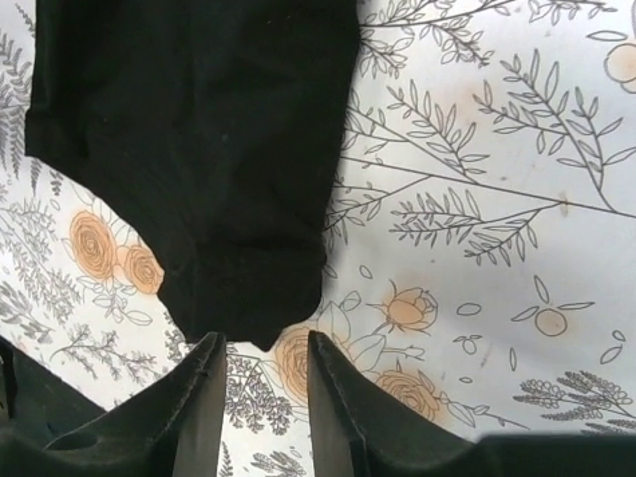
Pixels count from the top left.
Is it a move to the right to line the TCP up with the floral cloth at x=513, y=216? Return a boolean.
true

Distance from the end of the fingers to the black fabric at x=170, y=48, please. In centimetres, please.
about 12.7 centimetres

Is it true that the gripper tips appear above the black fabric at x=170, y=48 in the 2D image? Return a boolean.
false

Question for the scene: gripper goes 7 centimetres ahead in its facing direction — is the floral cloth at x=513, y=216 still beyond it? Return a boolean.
false

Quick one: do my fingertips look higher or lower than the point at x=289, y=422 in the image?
higher

